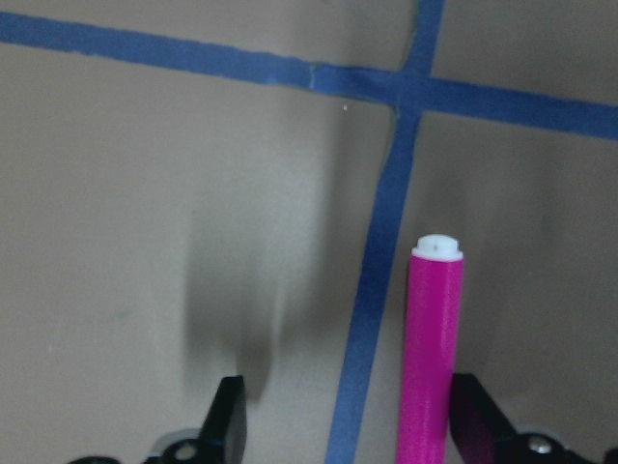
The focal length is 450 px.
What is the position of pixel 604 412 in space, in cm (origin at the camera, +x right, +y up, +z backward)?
(9.7, -5.9, -14.7)

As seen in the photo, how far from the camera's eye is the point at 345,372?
0.154 meters

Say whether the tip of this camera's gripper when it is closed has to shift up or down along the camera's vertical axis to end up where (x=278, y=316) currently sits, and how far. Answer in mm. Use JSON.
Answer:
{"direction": "up", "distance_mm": 29}

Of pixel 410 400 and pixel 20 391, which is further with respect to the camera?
pixel 20 391

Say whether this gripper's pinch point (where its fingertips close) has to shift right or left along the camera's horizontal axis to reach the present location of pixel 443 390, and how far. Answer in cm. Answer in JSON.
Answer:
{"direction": "right", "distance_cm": 2.9}

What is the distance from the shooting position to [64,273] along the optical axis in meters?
0.159

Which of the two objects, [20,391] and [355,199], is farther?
[20,391]

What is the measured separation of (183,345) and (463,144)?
4.57 inches

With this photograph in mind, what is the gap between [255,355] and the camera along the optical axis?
0.156 m

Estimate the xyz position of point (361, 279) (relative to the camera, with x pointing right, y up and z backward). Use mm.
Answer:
(17, -15, -149)

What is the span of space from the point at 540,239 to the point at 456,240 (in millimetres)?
26

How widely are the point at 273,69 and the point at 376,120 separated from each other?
0.120ft

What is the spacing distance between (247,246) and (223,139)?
36 mm

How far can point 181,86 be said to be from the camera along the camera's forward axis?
14.7 centimetres

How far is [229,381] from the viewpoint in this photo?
0.147 m

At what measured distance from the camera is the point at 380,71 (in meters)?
0.140

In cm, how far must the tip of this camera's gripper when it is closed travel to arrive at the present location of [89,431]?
9.7

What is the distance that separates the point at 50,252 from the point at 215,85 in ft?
0.274

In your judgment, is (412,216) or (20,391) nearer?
(412,216)

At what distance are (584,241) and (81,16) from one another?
0.178 metres

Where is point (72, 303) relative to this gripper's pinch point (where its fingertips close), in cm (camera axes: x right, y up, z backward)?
(-9.8, 3.3, 0.0)

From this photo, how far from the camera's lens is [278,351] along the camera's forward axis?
0.155 metres

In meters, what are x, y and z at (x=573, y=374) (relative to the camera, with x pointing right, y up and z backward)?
(0.086, -0.046, -0.147)

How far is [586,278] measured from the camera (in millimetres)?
142

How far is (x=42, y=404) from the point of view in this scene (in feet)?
0.549
